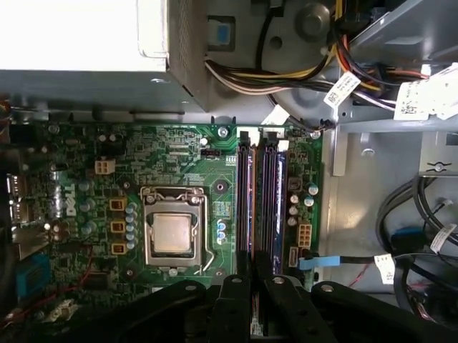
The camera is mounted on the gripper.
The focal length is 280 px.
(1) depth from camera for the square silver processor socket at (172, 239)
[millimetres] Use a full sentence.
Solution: From where the picture was taken, the square silver processor socket at (172, 239) is about 227 millimetres away.
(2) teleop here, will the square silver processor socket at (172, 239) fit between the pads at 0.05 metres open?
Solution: Yes
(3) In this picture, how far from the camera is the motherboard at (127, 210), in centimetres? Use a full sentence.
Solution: In camera coordinates, the motherboard at (127, 210) has a depth of 22.0 centimetres.
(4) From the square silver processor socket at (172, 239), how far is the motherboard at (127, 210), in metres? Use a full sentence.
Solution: The square silver processor socket at (172, 239) and the motherboard at (127, 210) are 0.042 metres apart.
